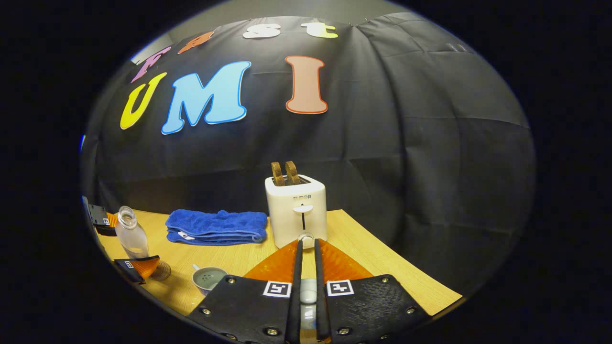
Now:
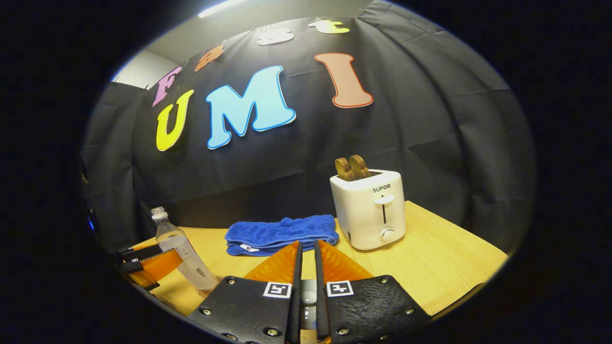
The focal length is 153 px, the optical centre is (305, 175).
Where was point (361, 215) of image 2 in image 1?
[282, 219]
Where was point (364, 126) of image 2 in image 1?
[310, 133]
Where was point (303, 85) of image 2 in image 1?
[263, 85]
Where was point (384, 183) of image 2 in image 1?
[306, 193]
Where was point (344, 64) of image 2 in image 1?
[311, 69]
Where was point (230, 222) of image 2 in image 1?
[171, 209]
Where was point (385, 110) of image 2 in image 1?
[336, 120]
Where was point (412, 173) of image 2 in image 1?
[348, 185]
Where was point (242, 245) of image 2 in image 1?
[179, 233]
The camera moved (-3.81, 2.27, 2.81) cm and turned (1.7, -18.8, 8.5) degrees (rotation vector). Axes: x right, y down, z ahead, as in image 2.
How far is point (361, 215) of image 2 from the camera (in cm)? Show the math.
In image 1: (282, 219)
Lens distortion: too large to triangulate
Depth: about 25.0 cm
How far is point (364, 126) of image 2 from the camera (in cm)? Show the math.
In image 1: (310, 133)
Lens distortion: too large to triangulate
Depth: about 45.8 cm
